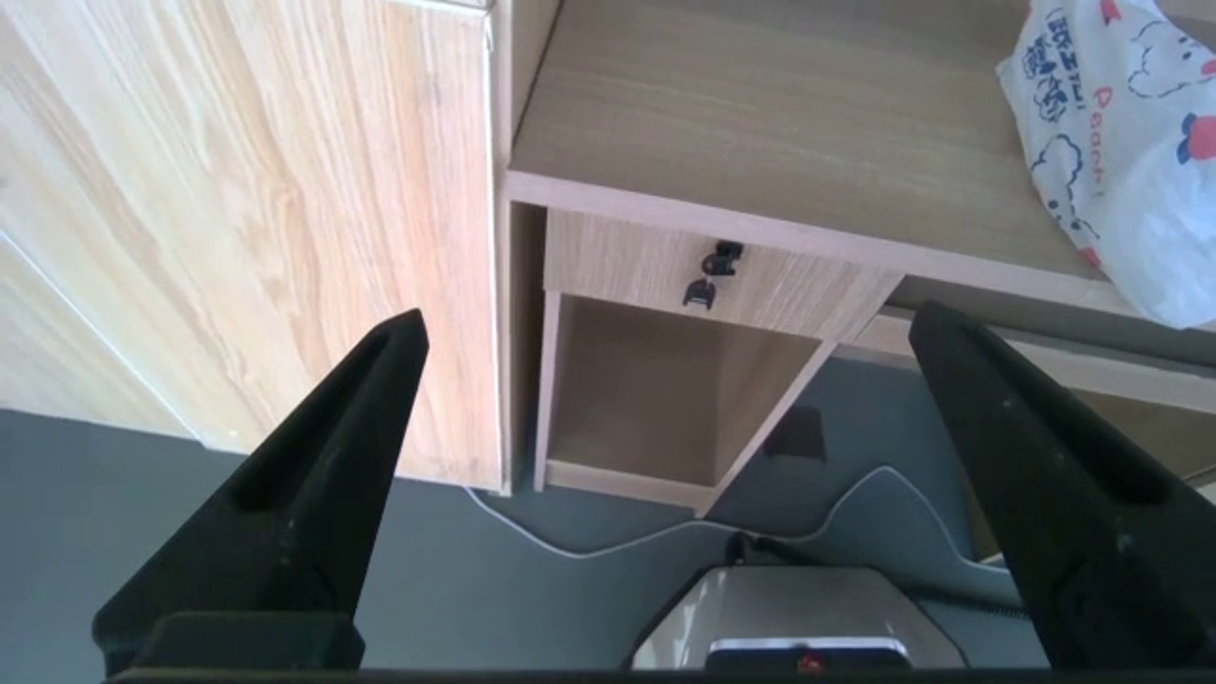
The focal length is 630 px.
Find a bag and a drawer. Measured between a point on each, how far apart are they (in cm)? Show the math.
Bag: pixel (1108, 76), depth ≈ 42.5 cm
Drawer: pixel (622, 263), depth ≈ 52.5 cm
Gap in the image plane ≈ 34.9 cm
Depth gap = 52.5 − 42.5 = 10.0 cm
Straight-line distance = √(gap in the image plane² + depth gap²) = √(34.9² + 10.0²) = 36.3 cm
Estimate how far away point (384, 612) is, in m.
0.924
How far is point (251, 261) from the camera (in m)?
0.563
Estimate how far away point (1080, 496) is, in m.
0.083
